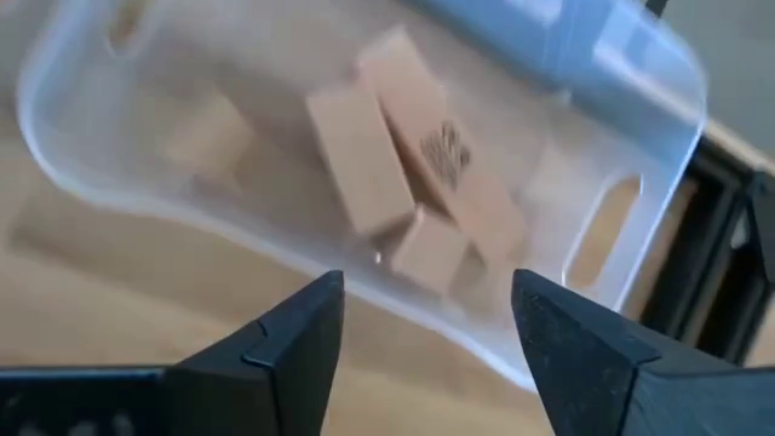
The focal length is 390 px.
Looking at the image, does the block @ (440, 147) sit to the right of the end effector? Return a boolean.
True
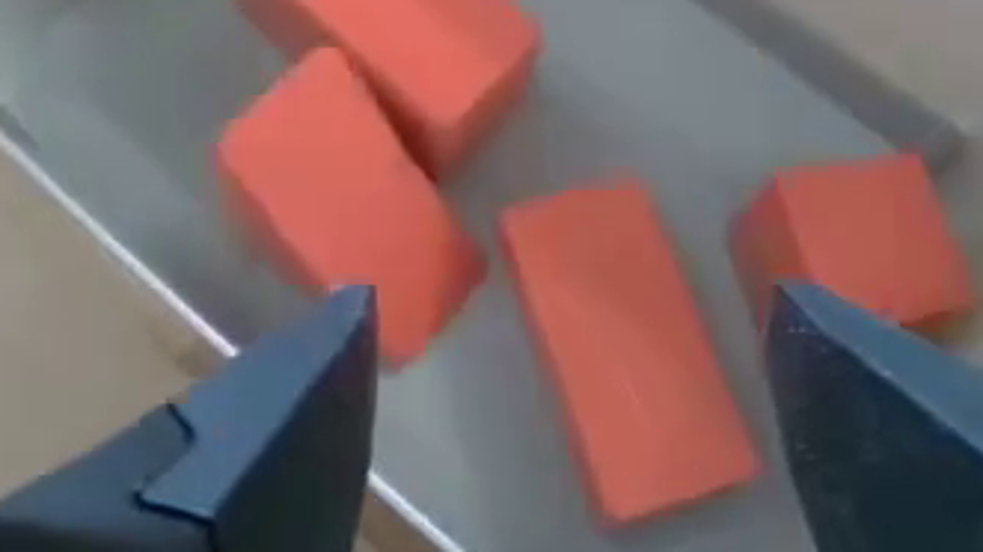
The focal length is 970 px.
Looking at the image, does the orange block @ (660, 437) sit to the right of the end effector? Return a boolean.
True
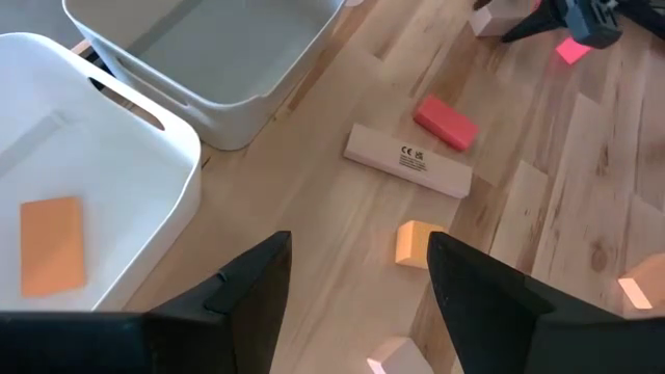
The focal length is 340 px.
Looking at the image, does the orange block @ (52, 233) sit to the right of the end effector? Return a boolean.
False
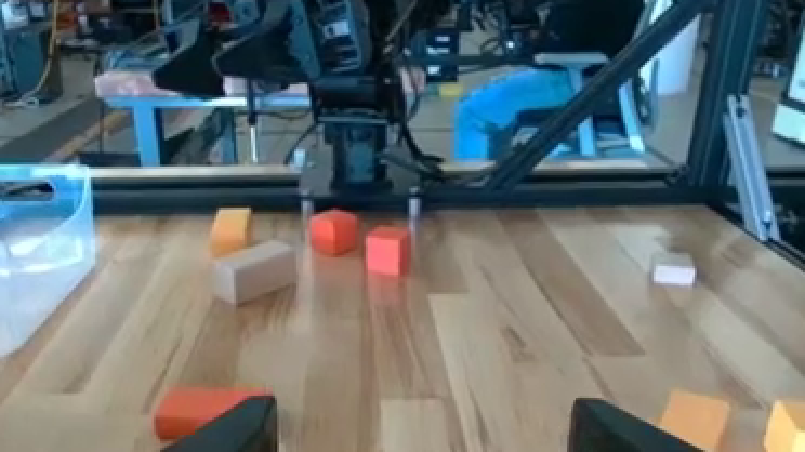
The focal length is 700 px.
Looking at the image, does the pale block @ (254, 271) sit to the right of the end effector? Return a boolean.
False
